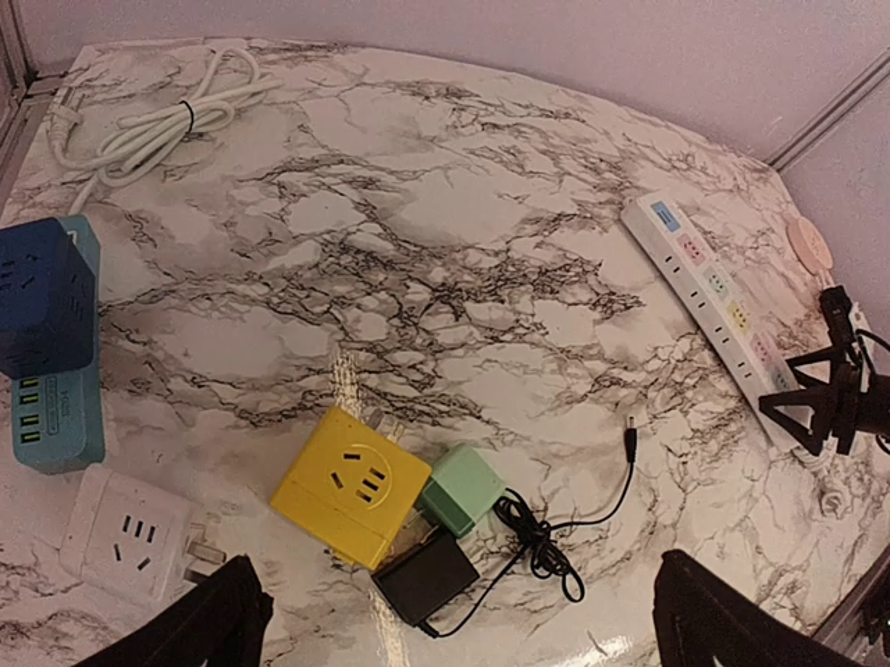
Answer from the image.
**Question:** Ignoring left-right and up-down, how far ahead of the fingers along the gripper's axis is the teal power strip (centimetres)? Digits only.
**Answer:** 9.5

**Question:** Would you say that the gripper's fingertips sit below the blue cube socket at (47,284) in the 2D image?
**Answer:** yes

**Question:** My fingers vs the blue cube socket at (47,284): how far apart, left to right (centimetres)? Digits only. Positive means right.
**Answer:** -18.5

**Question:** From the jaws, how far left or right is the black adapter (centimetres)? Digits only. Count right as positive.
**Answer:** -1.2

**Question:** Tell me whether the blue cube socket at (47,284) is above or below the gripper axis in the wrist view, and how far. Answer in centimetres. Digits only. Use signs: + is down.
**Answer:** -4.6

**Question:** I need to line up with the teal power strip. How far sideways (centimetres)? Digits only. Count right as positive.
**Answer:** -21.4

